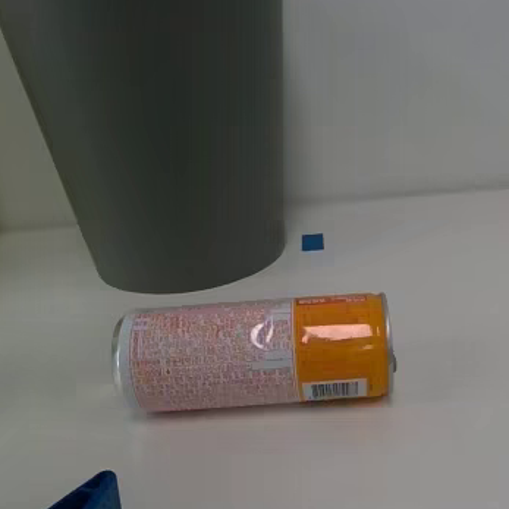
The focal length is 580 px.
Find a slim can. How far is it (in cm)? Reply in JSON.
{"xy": [257, 352], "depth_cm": 27.1}
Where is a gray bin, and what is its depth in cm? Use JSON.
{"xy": [151, 94], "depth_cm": 34.7}
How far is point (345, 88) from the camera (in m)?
0.545
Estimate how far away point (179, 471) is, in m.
0.260
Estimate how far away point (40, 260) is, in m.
0.498
